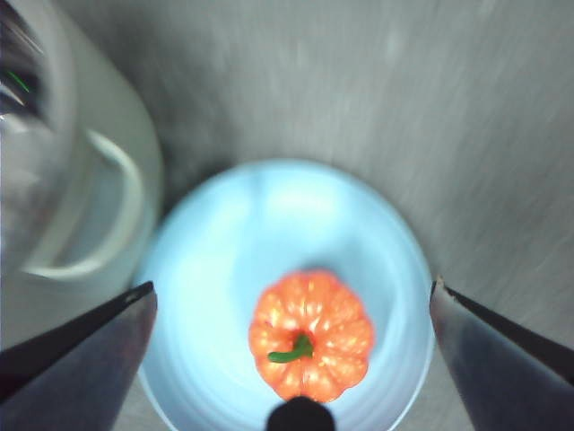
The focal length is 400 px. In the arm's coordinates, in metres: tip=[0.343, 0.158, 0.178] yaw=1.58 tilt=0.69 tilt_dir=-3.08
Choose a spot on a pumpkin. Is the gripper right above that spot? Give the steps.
Pumpkin: pixel (309, 345)
Going straight down, the gripper lands at: (299, 316)
Error right in the image: about 0.006 m
Error up in the image: about -0.016 m
Image right, in the arm's axes = (cos(yaw), sin(yaw)) = (cos(1.58), sin(1.58)) = (-0.009, 1.000)
Image up, in the arm's axes = (-sin(yaw), cos(yaw)) = (-1.000, -0.009)
Move = error right * image right + error up * image up = 0.006 * (-0.009, 1.000) + (-0.016) * (-1.000, -0.009) = (0.016, 0.006) m
Goal = tip + move = (0.343, 0.158) + (0.016, 0.006) = (0.359, 0.164) m
Distance to move = sqrt(0.016^2 + 0.006^2) = 0.017 m
Lined up (within 0.02 m)? 0.017 < 0.02, so yes
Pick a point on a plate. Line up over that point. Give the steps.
Plate: pixel (207, 297)
Going straight down, the gripper lands at: (299, 316)
Error right in the image: about -0.068 m
Error up in the image: about 0.017 m
Image right, in the arm's axes = (cos(yaw), sin(yaw)) = (cos(1.58), sin(1.58)) = (-0.009, 1.000)
Image up, in the arm's axes = (-sin(yaw), cos(yaw)) = (-1.000, -0.009)
Move = error right * image right + error up * image up = -0.068 * (-0.009, 1.000) + 0.017 * (-1.000, -0.009) = (-0.016, -0.068) m
Goal = tip + move = (0.343, 0.158) + (-0.016, -0.068) = (0.327, 0.090) m
Distance to move = sqrt((-0.016)^2 + (-0.068)^2) = 0.070 m
Lined up before the move (within 0.02 m)? 0.070 >= 0.02, so no
